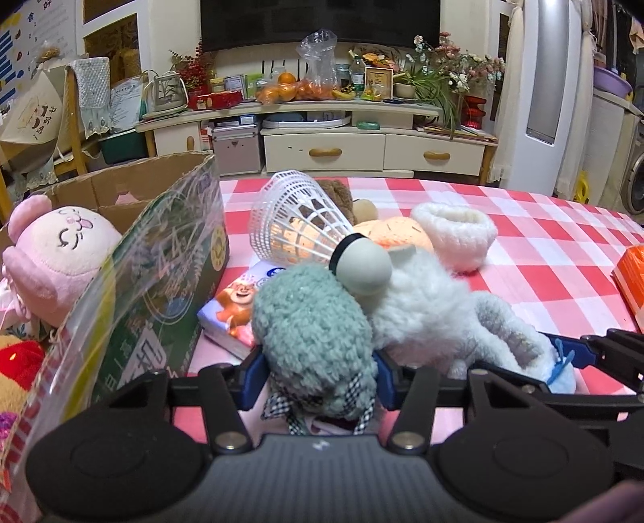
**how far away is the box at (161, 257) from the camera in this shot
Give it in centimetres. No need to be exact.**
Depth: 14 cm.

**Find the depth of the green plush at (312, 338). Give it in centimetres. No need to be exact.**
It's 11 cm away.

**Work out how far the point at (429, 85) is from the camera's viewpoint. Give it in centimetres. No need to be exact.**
It's 111 cm away.

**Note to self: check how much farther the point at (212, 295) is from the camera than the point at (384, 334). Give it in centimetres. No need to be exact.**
Depth difference is 9 cm.

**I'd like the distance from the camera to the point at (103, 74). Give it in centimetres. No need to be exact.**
86 cm or so.

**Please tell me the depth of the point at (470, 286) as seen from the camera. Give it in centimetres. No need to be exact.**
Depth: 24 cm.

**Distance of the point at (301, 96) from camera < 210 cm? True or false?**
true

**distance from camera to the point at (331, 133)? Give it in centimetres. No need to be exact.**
The camera is 112 cm from the point at (331, 133).

